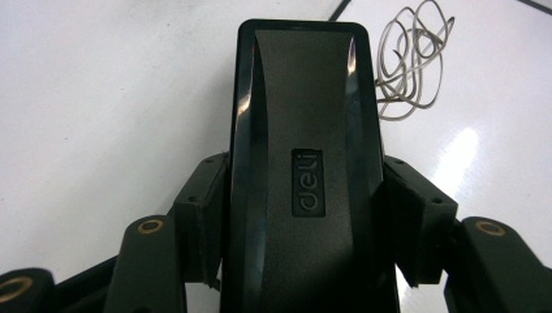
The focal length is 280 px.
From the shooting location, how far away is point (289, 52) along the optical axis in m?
0.09

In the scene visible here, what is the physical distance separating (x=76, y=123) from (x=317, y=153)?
121mm

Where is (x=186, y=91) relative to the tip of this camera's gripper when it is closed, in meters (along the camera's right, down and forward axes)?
(-0.054, -0.039, 0.026)

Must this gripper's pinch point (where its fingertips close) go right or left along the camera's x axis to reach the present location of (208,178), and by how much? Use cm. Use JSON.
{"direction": "left", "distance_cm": 2.8}

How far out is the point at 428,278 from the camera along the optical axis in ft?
0.22

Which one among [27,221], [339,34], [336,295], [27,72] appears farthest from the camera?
[27,72]

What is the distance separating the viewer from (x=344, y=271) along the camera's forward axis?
0.07 meters

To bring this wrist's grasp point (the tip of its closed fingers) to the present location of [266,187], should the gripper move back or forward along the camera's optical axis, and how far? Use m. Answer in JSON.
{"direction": "back", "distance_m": 0.036}

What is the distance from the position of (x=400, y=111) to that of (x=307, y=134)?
0.237 feet

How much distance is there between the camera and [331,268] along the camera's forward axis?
0.232ft

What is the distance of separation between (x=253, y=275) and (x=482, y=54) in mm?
156

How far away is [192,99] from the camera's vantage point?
13.8cm

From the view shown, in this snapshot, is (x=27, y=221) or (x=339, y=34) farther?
(x=27, y=221)

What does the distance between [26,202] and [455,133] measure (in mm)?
195

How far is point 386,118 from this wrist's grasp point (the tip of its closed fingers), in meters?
0.05

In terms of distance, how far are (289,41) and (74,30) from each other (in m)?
0.13

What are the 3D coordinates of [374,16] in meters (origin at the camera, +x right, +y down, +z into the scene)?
(0.052, -0.074, 0.149)

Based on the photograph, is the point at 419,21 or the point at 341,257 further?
the point at 419,21

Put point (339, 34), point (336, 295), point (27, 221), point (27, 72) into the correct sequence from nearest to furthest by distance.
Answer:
point (336, 295)
point (339, 34)
point (27, 221)
point (27, 72)

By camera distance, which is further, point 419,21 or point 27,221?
point 419,21

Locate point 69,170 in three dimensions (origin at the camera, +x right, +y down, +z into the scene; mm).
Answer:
(-94, 6, 127)

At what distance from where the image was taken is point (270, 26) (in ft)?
0.30

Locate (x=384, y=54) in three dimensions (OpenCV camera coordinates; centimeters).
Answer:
(5.5, -5.2, 14.2)

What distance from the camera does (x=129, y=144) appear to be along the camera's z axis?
0.13 meters

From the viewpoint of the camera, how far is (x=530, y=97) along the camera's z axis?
13.6cm

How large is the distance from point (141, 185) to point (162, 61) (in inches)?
2.54

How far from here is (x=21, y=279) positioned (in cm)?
5.2
